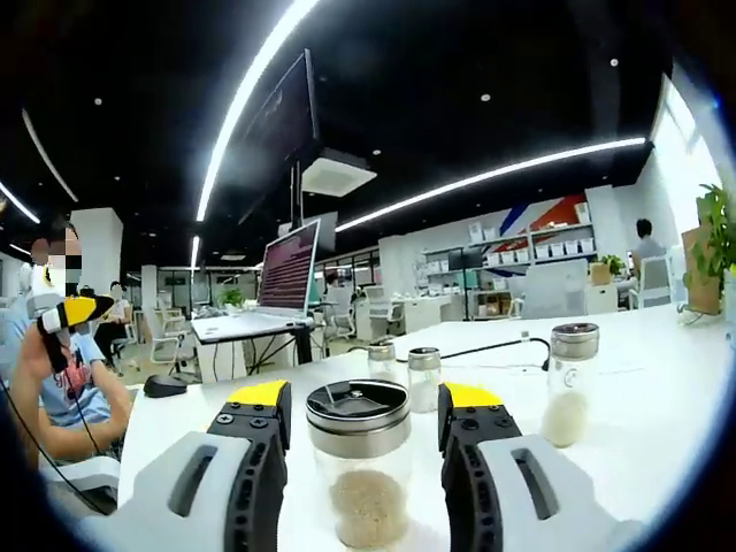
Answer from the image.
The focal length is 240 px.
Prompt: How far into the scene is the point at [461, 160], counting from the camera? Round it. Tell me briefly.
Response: Somewhere near 3.2 m.

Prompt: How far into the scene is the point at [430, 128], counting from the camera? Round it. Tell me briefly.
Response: Somewhere near 2.5 m.

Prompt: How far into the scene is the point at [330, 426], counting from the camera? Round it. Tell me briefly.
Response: Somewhere near 0.1 m.

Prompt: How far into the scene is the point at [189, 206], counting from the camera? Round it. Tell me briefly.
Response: Somewhere near 3.5 m.

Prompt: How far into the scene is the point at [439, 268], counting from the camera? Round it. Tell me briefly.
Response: Somewhere near 5.1 m.

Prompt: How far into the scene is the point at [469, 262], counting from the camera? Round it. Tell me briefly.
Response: Somewhere near 3.6 m.

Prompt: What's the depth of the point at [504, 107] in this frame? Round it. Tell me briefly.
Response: Around 2.0 m.

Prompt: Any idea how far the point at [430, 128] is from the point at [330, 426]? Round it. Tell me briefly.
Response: 3.1 m or so.

